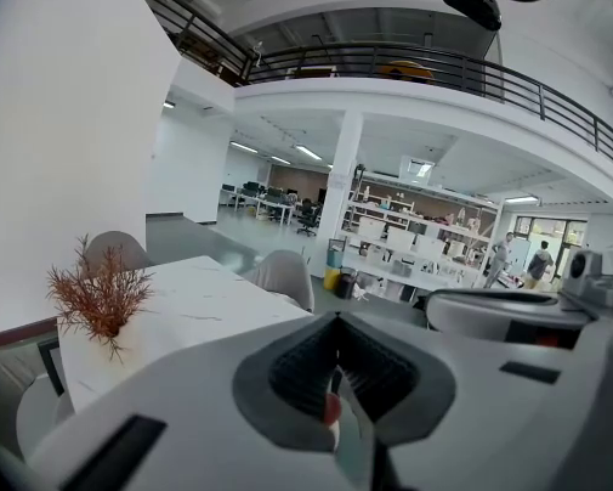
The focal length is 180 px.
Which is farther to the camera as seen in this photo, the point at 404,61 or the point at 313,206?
the point at 313,206

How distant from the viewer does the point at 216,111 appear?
323.7 centimetres

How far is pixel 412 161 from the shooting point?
1.794m

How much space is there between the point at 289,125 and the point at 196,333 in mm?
4370

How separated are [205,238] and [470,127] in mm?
4339

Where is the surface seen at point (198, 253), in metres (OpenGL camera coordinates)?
(-1.619, -0.144, -2.634)

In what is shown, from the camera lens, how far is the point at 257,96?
2.530m

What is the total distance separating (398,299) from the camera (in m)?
2.441

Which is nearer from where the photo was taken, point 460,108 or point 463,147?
point 460,108

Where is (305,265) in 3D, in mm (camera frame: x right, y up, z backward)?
(-8, -115, -1060)

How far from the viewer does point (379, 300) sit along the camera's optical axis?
7.376 feet

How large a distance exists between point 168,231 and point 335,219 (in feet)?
9.708

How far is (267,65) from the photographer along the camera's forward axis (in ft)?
8.578

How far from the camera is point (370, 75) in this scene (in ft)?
6.159

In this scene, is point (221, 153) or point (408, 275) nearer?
point (408, 275)

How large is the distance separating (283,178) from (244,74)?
3202mm

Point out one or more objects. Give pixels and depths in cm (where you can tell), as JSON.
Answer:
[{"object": "table", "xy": [208, 292], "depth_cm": 66.9}, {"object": "plant", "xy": [100, 297]}]

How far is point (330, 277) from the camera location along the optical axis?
7.385 feet
